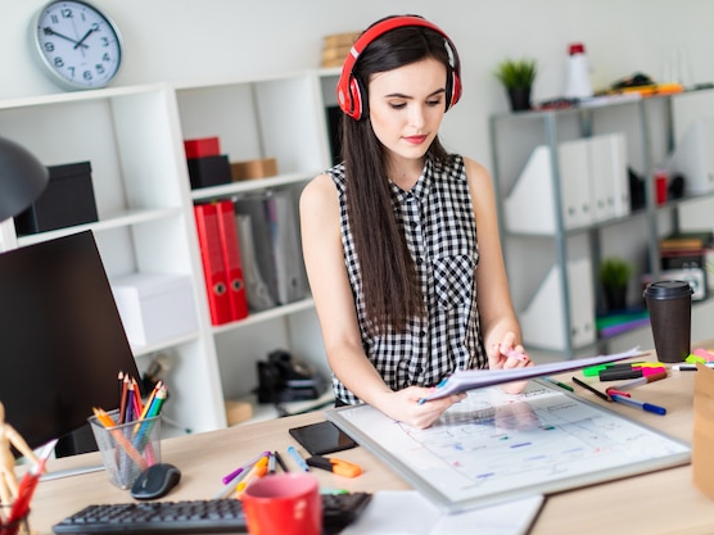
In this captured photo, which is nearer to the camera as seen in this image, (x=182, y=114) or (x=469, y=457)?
(x=469, y=457)

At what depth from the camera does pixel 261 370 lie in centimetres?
327

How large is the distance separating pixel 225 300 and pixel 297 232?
1.32 feet

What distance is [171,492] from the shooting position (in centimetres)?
138

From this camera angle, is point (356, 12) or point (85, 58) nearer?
point (85, 58)

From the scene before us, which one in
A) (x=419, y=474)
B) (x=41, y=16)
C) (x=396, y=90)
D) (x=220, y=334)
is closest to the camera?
(x=419, y=474)

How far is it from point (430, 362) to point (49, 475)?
0.81 m

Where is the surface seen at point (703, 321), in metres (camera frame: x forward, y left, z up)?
(4.86, -1.82, -0.28)

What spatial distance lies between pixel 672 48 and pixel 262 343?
2.67 meters

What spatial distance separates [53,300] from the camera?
1484mm

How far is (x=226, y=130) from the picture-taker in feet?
10.8

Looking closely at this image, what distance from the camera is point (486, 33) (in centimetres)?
391

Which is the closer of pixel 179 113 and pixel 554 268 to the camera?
pixel 179 113

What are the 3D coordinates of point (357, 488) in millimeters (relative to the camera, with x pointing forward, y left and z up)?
(1314, -1, -315)

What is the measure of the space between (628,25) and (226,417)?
278 cm

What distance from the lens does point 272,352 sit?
3332 mm

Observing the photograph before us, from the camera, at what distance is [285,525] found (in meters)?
1.05

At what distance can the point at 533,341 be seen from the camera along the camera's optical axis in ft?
12.9

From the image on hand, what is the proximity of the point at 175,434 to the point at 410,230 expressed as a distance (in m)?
1.38

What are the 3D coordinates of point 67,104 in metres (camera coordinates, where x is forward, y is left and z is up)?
(2.89, 0.91, 0.51)

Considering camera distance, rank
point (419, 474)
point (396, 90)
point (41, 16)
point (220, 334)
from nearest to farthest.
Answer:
point (419, 474), point (396, 90), point (41, 16), point (220, 334)

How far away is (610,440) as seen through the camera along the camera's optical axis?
1361 millimetres

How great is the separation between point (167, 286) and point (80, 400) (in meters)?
1.31
